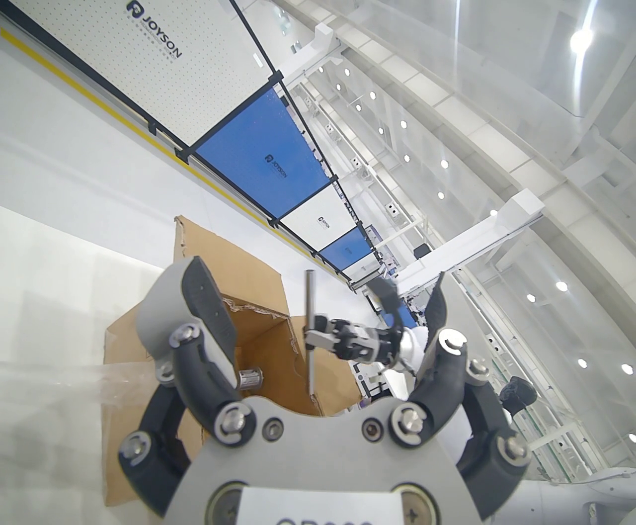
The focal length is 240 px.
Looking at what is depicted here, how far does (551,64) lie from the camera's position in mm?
4429

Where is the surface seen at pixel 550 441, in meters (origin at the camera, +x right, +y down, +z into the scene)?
(7.549, 5.929, 7.000)

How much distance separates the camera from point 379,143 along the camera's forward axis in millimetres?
9583

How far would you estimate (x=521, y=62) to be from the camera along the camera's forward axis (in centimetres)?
494.1

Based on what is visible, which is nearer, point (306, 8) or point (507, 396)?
point (507, 396)

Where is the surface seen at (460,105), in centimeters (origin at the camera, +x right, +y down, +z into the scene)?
(425.0, -490.7, 706.5)

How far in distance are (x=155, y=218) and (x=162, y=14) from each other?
4.451ft

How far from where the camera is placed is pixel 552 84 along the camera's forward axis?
15.395 ft

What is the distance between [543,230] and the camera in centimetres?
683.9

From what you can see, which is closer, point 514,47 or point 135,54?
point 135,54

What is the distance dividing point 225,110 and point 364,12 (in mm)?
9417

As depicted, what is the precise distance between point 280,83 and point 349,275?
4912 mm

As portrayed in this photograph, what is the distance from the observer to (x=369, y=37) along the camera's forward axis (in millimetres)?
8186

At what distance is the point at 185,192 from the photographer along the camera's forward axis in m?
1.963

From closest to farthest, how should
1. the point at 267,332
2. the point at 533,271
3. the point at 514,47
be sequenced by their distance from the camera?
the point at 267,332, the point at 514,47, the point at 533,271

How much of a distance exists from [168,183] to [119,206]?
2.069 ft

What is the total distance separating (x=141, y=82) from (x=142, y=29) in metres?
0.362

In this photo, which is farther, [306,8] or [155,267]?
[306,8]

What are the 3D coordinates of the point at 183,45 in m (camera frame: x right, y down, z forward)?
(-1.016, -1.573, 1.596)

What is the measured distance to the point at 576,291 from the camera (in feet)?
21.350

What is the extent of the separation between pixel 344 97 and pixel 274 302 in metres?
11.515

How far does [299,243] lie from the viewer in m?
4.396

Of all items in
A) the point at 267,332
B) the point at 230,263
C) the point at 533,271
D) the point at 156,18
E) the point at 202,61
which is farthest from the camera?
the point at 533,271
